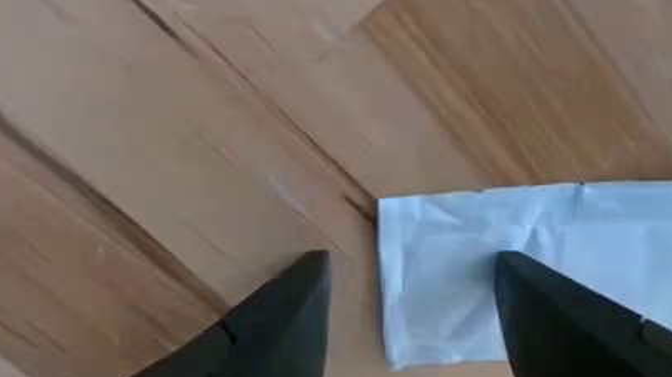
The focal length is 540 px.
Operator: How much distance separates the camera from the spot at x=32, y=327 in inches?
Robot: 4.4
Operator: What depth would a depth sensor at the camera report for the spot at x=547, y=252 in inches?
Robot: 4.1
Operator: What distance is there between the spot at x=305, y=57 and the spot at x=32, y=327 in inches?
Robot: 3.0
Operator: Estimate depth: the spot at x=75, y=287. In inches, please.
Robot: 4.2
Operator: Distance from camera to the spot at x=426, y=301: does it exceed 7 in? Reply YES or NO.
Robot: NO
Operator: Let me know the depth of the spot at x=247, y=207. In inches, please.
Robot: 4.0
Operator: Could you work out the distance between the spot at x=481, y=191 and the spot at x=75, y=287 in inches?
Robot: 3.2
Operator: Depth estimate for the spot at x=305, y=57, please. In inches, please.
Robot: 3.6
